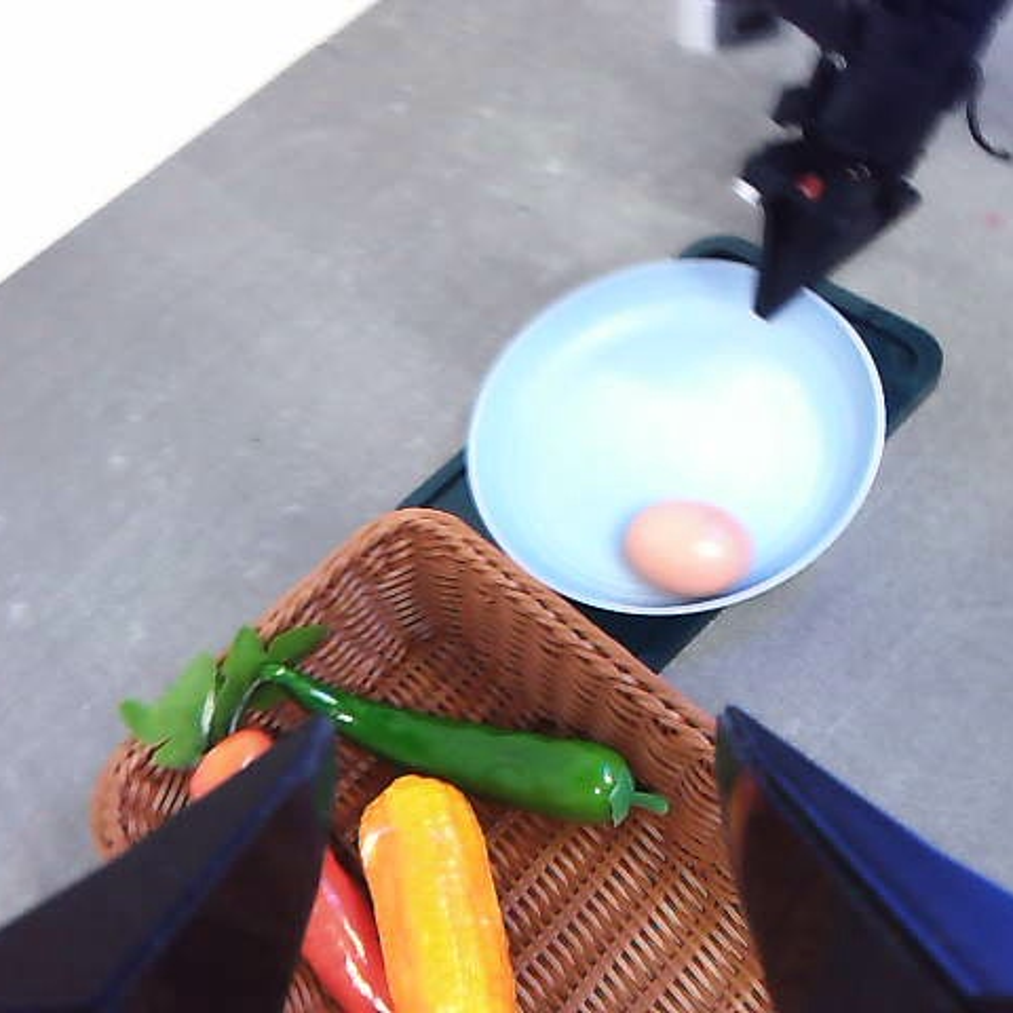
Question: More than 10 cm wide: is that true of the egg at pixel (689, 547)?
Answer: No

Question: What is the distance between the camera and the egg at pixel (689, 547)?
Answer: Around 44.1 cm

